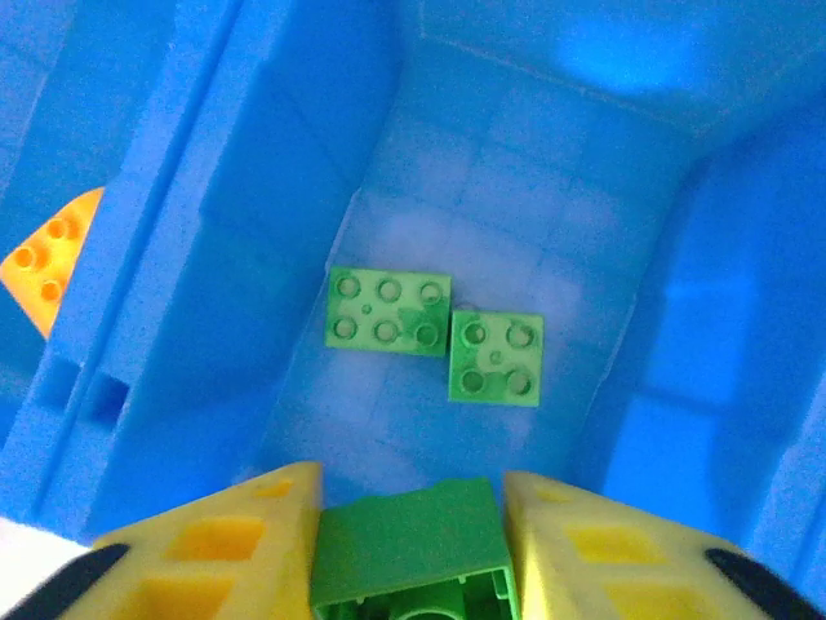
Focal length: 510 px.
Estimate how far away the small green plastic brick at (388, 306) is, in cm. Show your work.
Physical size ≈ 3.0 cm
Endpoints: (385, 350), (391, 272)
Size in the image = √((391 − 385)² + (350 − 272)²) = 78 px
Depth = focal length × physical size / size in the image = 510 × 3.0 / 78 = 19.6 cm
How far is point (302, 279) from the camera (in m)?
0.193
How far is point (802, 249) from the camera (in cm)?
12.3
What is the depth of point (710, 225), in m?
0.172
